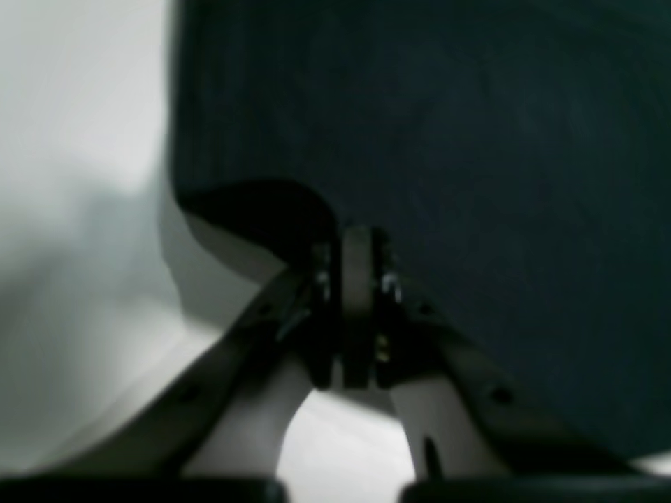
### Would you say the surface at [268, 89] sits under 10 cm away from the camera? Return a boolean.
False

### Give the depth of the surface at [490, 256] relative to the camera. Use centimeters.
19.3 cm.

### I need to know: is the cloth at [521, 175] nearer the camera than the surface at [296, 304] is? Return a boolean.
False

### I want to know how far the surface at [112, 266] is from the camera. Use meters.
0.159 m.

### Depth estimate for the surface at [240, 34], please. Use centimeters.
19.7 cm.

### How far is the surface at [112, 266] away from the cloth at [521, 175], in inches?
8.2 in.

